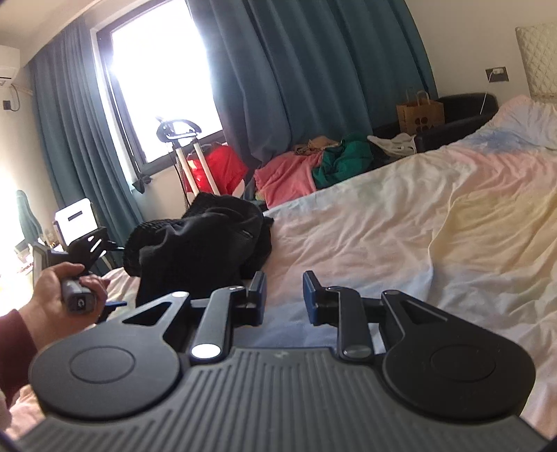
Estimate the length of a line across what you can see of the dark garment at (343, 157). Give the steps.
Real size: about 32.8 cm
Edges: (311, 171), (370, 147)
Size in pixels = sqrt((370 - 311)^2 + (171 - 147)^2) = 64 px
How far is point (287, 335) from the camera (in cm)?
29.3
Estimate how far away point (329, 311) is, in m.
0.10
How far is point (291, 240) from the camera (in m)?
0.53
